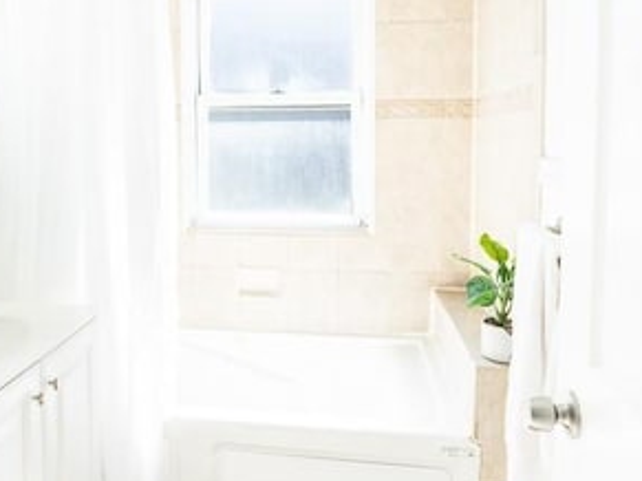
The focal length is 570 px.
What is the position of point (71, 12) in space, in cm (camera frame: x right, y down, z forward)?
(-77, -70, 160)

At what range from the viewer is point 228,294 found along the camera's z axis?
2.71m

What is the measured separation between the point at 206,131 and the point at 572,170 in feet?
6.76

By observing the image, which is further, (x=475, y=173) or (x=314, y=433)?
(x=475, y=173)

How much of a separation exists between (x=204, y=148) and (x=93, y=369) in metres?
1.31

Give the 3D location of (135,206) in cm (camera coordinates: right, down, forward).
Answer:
(-58, -11, 171)

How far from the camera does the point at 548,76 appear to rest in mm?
1678

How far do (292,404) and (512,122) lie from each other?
132 centimetres

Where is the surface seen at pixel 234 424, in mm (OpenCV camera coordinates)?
(-276, 543, 1793)

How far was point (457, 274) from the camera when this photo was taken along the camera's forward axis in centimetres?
268

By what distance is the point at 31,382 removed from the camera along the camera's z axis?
130 centimetres

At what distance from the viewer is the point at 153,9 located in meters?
1.62

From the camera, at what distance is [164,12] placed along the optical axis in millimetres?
1648

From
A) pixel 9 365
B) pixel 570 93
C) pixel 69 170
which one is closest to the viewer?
pixel 570 93

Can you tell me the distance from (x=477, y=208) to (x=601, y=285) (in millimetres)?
1713

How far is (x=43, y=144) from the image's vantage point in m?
1.67

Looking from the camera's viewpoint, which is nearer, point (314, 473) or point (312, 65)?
point (314, 473)

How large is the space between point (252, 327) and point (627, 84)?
2.21m

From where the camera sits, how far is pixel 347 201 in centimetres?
274

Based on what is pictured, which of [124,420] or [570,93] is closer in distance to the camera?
[570,93]

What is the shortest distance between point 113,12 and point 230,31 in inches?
41.9

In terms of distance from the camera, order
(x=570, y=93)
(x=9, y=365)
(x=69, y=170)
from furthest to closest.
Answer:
(x=69, y=170), (x=9, y=365), (x=570, y=93)

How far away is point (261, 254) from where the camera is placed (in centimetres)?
268
